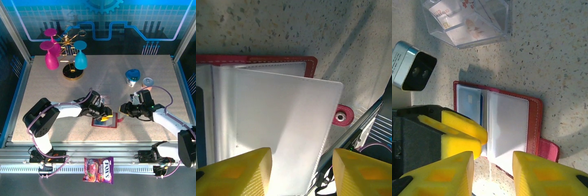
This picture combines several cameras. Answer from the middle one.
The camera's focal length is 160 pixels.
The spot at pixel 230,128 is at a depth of 89 millimeters.
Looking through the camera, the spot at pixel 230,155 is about 97 millimeters away.
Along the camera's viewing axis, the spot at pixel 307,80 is 80 millimeters out.
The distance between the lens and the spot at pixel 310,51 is 125 millimeters.
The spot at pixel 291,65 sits 110 millimeters from the camera.
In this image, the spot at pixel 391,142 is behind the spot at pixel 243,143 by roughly 503 millimeters.
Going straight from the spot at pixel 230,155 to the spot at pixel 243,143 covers 11 millimeters.
